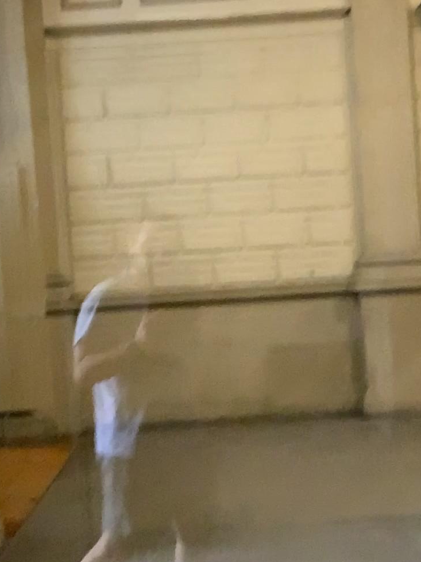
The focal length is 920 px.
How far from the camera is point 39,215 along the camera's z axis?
160 centimetres

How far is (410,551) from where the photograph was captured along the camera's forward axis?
449cm

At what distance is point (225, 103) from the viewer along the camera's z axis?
157 centimetres

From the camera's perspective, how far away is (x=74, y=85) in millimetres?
1575

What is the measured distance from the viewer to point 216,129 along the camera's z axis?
158 cm

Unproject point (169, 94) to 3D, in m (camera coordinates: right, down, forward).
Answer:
(-0.07, -0.32, 1.56)

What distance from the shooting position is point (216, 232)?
1.60 meters

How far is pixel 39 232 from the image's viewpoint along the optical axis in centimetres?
161

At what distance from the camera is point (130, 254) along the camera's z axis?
1.59 meters

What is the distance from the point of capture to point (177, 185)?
5.18 feet
